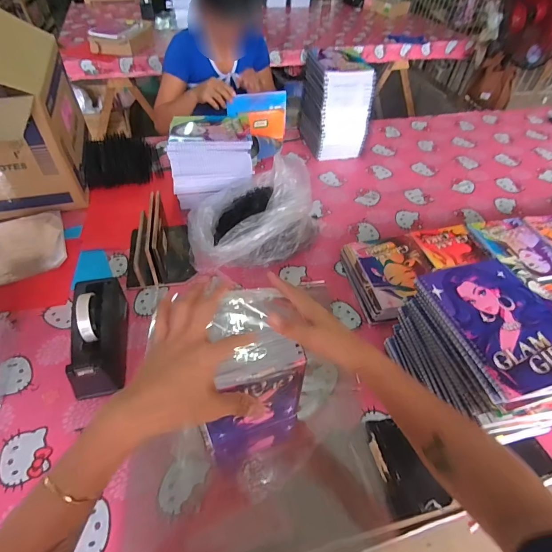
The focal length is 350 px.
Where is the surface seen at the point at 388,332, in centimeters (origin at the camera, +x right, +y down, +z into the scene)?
(21.9, 11.1, 69.1)

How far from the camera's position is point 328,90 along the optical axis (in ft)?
3.421

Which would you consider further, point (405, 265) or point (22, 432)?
point (405, 265)

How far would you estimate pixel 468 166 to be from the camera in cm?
120.8

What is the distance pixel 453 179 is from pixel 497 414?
92.6cm

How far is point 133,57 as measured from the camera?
6.353 feet

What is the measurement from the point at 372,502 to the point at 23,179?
1022 millimetres

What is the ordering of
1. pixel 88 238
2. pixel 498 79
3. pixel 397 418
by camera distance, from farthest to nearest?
1. pixel 498 79
2. pixel 88 238
3. pixel 397 418

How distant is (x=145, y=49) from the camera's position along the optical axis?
1999 mm

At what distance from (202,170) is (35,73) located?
0.427 m

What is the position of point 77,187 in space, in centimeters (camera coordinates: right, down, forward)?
(-52.8, -23.5, 94.0)

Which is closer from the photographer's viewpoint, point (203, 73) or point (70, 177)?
point (70, 177)

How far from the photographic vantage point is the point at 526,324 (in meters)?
0.476

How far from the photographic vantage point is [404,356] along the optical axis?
629 millimetres

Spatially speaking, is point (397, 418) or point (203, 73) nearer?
point (397, 418)

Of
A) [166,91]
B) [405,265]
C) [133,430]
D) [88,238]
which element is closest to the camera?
[133,430]

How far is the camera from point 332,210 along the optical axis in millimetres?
1010

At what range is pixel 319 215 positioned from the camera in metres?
0.995

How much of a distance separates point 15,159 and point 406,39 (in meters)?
2.402

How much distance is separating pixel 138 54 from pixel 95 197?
1398mm

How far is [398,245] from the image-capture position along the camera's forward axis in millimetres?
847

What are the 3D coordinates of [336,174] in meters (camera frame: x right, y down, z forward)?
(0.196, -0.326, 1.142)

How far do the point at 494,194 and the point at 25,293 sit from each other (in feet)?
4.282
